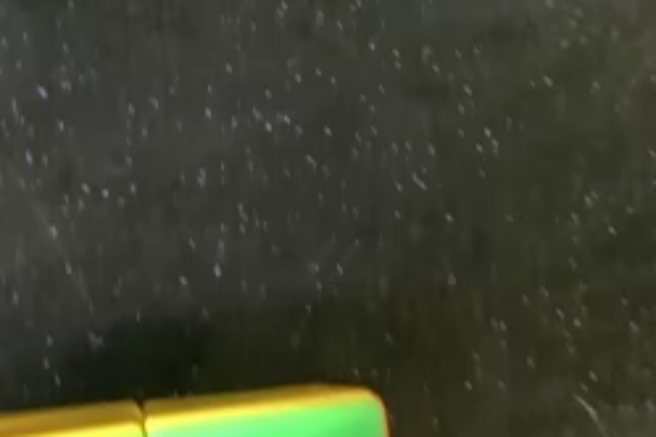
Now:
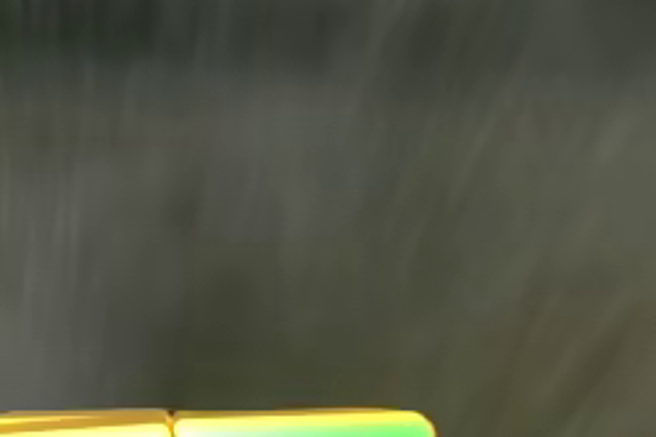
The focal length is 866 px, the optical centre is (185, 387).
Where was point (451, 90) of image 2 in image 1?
out of view
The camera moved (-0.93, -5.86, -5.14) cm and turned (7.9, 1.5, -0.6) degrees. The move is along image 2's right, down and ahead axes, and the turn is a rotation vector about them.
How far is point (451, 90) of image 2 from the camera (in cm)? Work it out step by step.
In image 1: out of view, so can't triangulate
Depth ≈ 22.1 cm
